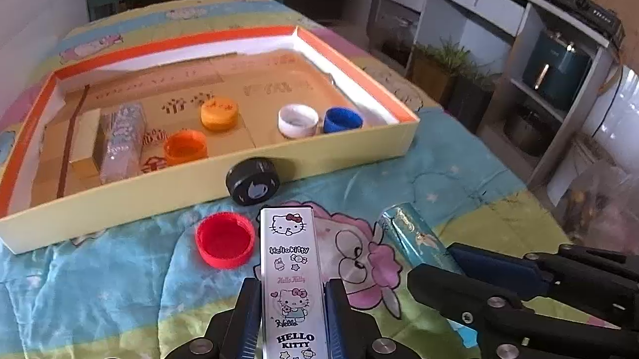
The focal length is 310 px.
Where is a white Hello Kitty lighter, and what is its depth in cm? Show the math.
Position in the image: (295, 295)
Endpoints: (263, 295), (323, 292)
Size in pixels = √((323 − 263)² + (295 − 292)²) = 60 px
Physical size ≈ 2.4 cm
Depth = focal length × physical size / size in pixels = 310 × 2.4 / 60 = 12.4 cm
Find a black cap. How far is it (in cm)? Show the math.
Position in the image: (252, 180)
Endpoints: (227, 189), (277, 173)
Size in pixels = √((277 − 227)² + (189 − 173)²) = 52 px
Physical size ≈ 2.9 cm
Depth = focal length × physical size / size in pixels = 310 × 2.9 / 52 = 17.3 cm
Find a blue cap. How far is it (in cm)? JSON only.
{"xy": [342, 119], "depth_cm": 24.0}
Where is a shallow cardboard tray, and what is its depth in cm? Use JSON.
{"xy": [222, 176], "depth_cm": 16.8}
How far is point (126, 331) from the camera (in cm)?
12.3
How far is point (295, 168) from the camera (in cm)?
18.9
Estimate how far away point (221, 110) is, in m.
0.220
